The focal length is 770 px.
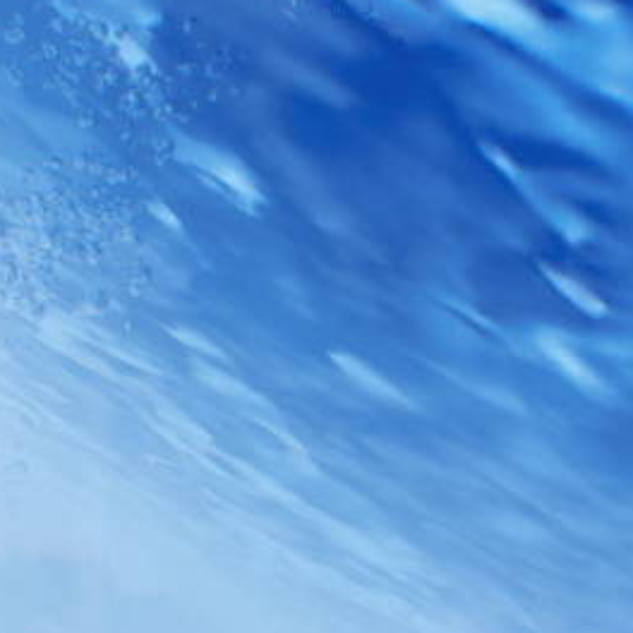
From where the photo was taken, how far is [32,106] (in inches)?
561

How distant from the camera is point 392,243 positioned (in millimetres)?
11839

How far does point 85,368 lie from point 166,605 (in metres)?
21.6

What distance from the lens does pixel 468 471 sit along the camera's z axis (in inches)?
663

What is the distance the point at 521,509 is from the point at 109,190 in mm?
11127

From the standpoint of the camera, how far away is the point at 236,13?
9.92 metres

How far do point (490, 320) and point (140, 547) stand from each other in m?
56.0

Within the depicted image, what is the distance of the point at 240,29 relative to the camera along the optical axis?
10094mm

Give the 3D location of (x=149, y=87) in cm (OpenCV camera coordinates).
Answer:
(-247, -330, 1200)

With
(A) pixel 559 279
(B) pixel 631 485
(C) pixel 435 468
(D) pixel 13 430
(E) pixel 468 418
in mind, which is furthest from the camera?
(D) pixel 13 430

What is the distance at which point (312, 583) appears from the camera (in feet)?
120

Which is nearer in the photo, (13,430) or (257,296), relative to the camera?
(257,296)

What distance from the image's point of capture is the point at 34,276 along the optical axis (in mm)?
21403

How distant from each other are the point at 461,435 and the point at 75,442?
89.7ft

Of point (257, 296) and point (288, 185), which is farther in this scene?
point (257, 296)

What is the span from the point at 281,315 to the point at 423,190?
5.70 meters

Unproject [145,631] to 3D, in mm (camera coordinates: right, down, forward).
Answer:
(-9640, 17850, 41342)

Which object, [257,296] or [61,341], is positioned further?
[61,341]

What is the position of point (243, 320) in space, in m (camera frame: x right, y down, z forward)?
(-1.57, 0.18, 16.69)

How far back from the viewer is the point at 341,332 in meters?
14.8

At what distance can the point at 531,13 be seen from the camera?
7851 mm

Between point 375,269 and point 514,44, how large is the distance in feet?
16.3

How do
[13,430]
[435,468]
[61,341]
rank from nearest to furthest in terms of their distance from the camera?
1. [435,468]
2. [61,341]
3. [13,430]
